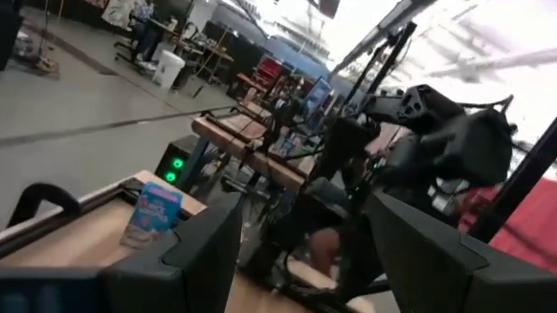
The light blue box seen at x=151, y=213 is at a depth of 0.60 m.
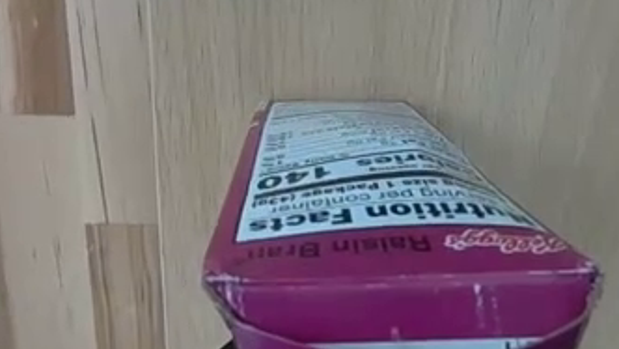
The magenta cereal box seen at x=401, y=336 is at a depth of 0.05 m.
